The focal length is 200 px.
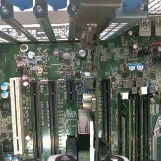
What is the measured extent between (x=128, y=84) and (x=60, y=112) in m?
0.086

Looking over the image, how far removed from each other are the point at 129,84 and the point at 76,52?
2.81 inches

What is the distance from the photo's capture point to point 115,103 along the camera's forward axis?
231 mm

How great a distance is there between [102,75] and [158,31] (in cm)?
7.8

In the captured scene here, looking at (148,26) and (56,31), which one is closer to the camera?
(56,31)

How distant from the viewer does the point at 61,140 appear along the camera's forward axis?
230 mm

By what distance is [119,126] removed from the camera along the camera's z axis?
0.754 ft

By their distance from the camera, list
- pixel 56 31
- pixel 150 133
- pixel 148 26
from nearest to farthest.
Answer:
pixel 56 31 < pixel 148 26 < pixel 150 133

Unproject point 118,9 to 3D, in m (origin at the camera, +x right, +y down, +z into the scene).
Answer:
(0.023, -0.043, 0.118)

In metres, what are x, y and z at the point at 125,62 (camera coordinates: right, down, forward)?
(0.052, -0.021, 0.230)

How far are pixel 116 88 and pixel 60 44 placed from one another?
8.3cm

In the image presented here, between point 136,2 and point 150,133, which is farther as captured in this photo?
point 150,133

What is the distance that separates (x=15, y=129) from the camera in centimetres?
21.5

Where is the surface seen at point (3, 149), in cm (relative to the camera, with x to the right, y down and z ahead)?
(-8.9, 8.0, 22.3)

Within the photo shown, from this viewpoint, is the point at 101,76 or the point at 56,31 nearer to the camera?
the point at 56,31

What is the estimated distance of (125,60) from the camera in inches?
9.05

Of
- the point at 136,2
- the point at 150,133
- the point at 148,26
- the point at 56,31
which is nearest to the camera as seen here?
the point at 136,2

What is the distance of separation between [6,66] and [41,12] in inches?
4.93

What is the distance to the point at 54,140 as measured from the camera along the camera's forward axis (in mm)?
229

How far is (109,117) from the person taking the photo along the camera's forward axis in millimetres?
228

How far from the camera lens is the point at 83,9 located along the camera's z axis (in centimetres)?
11.2

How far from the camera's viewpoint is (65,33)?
0.183 meters

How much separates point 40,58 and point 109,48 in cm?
8.1
